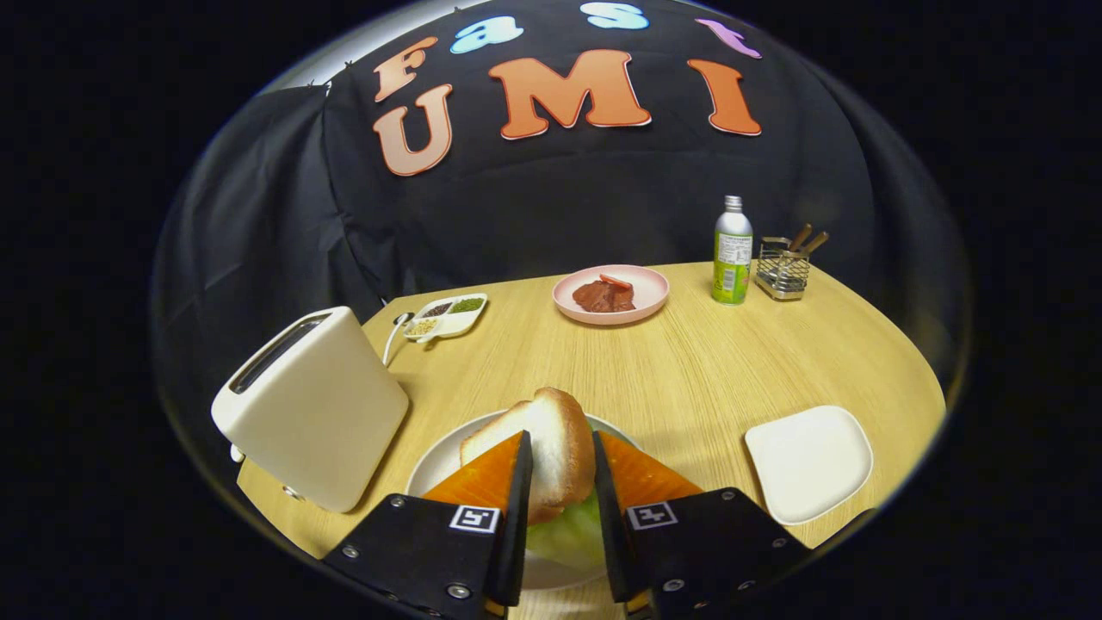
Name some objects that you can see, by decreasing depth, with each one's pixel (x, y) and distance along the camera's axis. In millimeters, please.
1. pink plate: [651, 288], 512 mm
2. white divided tray: [449, 324], 494 mm
3. red meat slice: [599, 296], 471 mm
4. metal wire basket: [782, 273], 374 mm
5. green bottle: [733, 231], 352 mm

